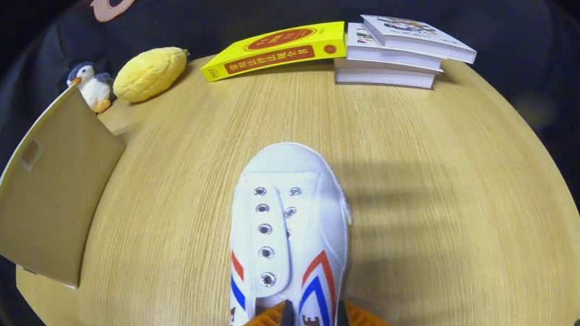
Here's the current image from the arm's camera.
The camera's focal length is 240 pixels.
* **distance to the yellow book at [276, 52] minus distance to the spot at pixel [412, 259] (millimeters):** 203
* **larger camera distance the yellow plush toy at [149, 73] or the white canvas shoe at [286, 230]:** yellow plush toy
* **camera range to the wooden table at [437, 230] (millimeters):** 161
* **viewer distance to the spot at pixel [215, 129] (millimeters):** 302
